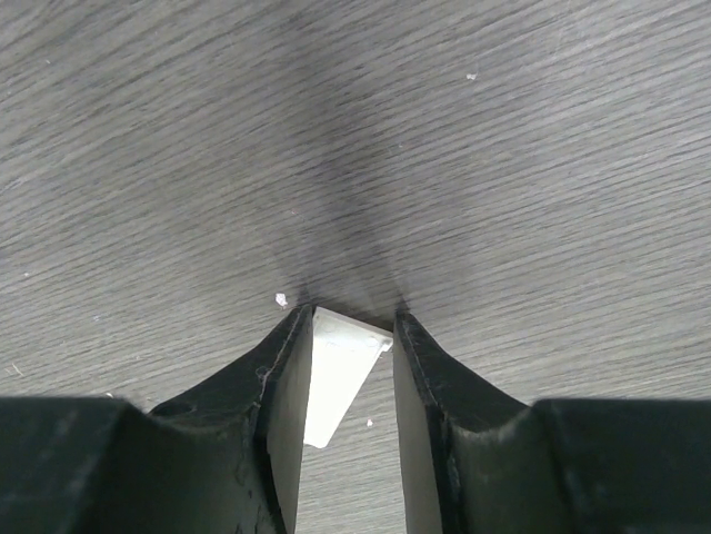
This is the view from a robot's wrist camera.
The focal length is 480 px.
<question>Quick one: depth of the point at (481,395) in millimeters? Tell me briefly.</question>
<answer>Somewhere near 83mm.</answer>
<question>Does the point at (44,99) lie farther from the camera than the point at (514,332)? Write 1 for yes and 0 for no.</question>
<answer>0</answer>
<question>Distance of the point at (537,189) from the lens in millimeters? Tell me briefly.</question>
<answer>125mm from the camera.</answer>
